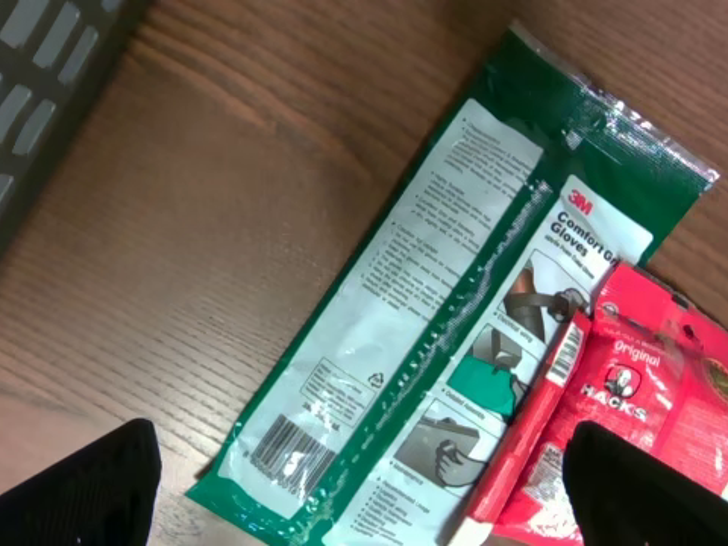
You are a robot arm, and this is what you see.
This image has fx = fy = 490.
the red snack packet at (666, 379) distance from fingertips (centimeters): 22.0
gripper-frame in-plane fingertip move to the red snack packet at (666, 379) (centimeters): right 15.7 / down 8.5
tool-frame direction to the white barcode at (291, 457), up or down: down
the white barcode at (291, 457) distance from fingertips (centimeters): 17.8
